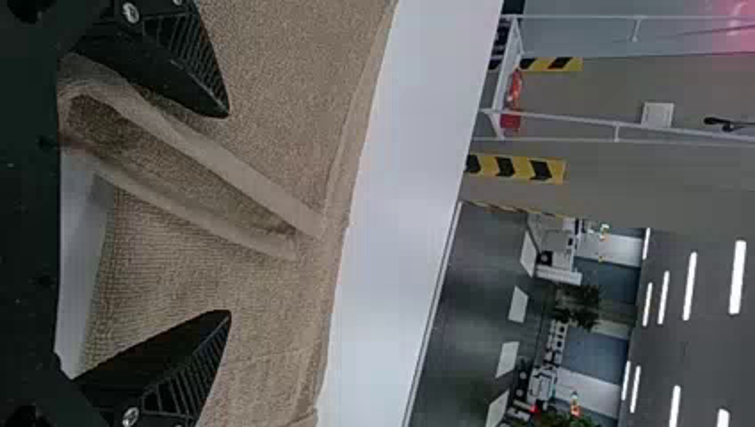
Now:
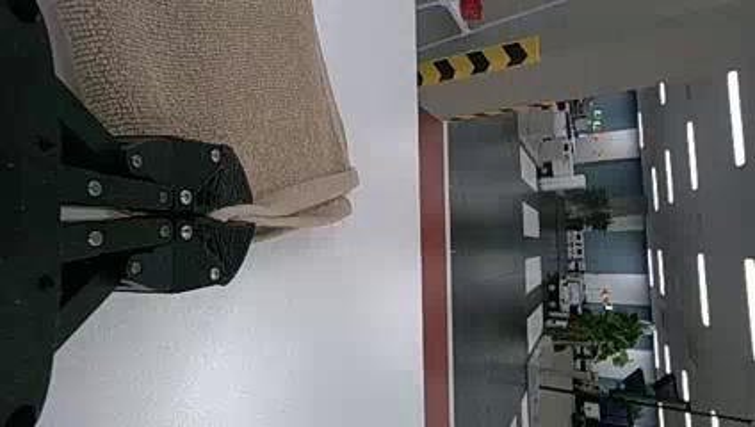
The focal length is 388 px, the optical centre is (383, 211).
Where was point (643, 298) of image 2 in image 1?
[612, 409]
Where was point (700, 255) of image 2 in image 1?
[677, 387]
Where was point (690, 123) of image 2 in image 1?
[694, 253]
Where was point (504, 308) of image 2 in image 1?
[471, 386]
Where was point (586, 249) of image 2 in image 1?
[566, 344]
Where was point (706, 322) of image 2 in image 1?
out of view
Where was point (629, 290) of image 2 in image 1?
[599, 398]
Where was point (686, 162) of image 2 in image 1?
[683, 289]
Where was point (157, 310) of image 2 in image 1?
out of view
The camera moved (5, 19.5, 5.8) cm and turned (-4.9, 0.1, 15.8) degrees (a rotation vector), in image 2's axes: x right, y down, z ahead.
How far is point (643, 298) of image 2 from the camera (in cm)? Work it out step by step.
Same point in image 1: (612, 409)
Lens distortion: small
With the camera's turn undone = (612, 409) rotated by (4.9, -0.1, -15.8) degrees = (643, 303)
Shift in y = 303 - 298 = 5 px, too small to triangulate
Estimated depth ~ 1131.6 cm
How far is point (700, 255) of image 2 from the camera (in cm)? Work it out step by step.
Same point in image 1: (677, 387)
Lens distortion: small
With the camera's turn undone = (677, 387) rotated by (4.9, -0.1, -15.8) degrees = (700, 266)
Shift in y = 266 - 255 = 11 px
Pixels from centre = 266 - 211 = 55 px
Depth = (focal length * move down - pixels from centre * move ahead) / shift = (388 * 19.5 - 55 * 5.8) / 11 = (7566 - 319) / 11 = 7247 / 11 = 658.8 cm
